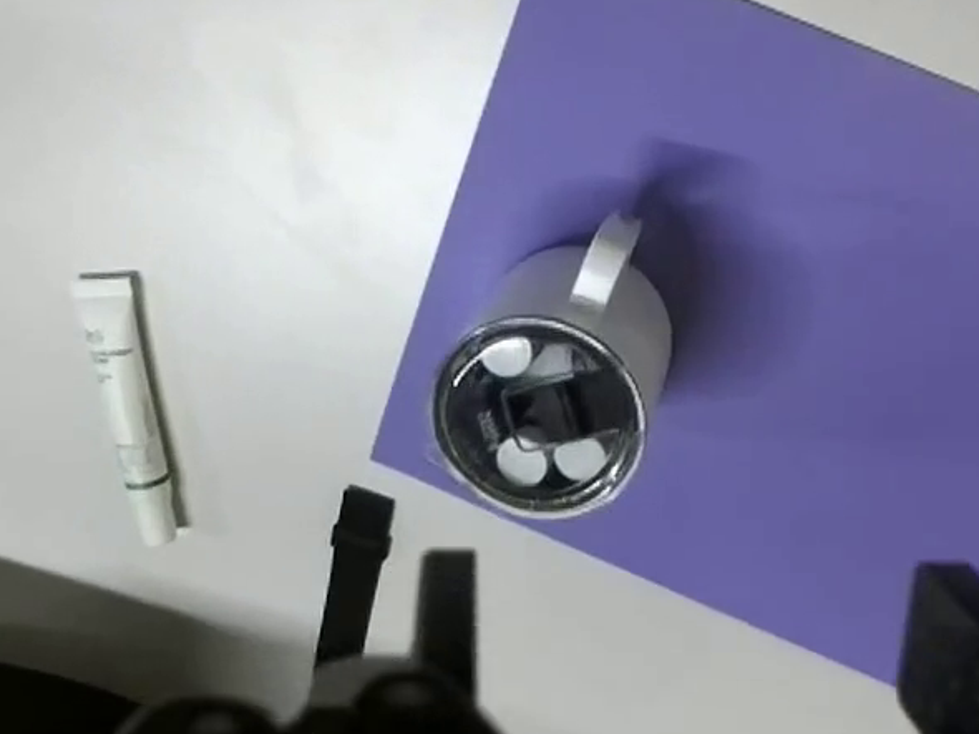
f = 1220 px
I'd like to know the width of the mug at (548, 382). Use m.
0.075 meters

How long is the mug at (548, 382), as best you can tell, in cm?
11.6 centimeters

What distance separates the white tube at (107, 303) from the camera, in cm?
60.0 centimeters

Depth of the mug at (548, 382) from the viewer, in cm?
47.0 centimeters

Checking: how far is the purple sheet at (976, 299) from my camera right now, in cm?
50.5 centimeters

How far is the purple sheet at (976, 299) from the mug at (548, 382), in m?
0.186 meters

